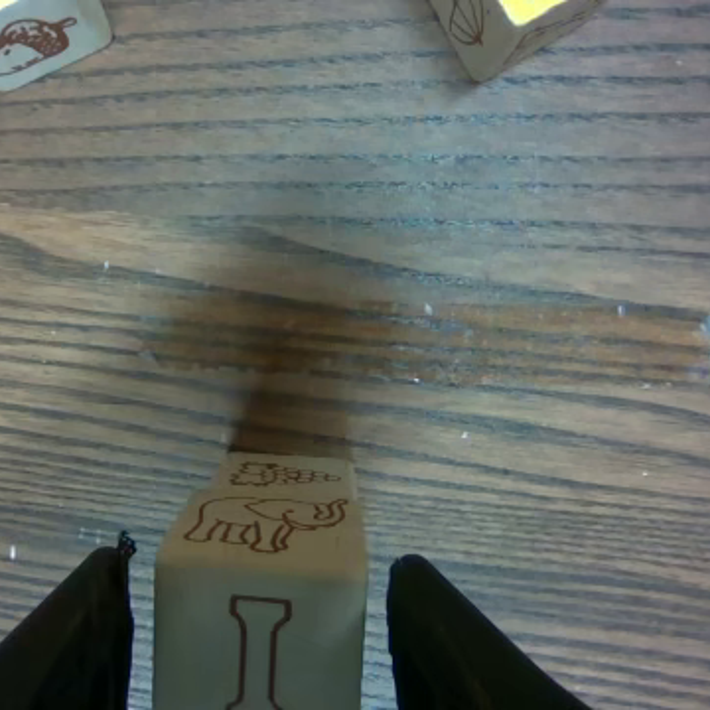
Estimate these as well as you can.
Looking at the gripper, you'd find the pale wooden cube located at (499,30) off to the right in this shot.
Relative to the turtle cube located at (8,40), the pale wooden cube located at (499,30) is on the right in the image.
